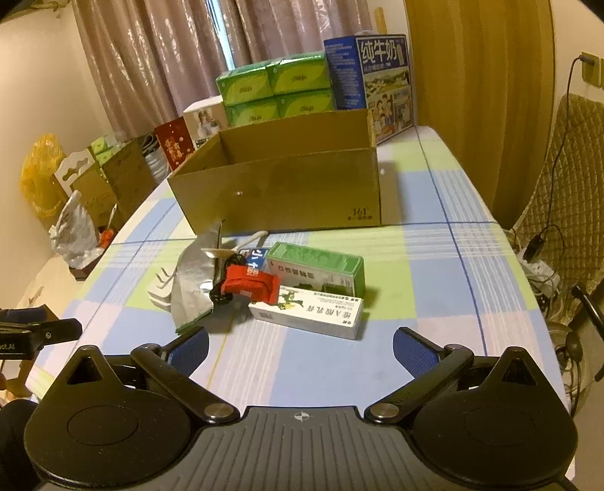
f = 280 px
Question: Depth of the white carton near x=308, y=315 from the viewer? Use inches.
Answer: It's roughly 11.7 in from the lens.

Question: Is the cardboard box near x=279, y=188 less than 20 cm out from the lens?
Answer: no

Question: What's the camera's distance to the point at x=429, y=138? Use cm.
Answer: That's 63.1 cm.

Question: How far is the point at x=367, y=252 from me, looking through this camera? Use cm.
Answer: The point at x=367, y=252 sits about 38.9 cm away.

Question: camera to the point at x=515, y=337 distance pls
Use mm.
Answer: Around 240 mm.

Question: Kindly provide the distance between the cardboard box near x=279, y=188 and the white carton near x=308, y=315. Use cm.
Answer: That's roughly 19.7 cm.

